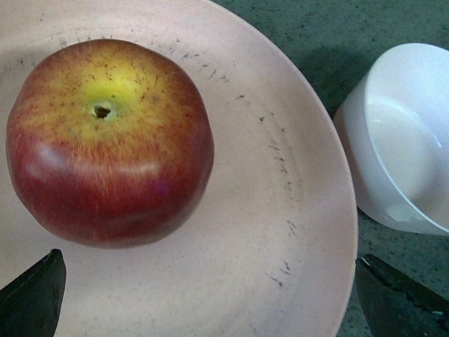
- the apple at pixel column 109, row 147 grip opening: 2.8 inches
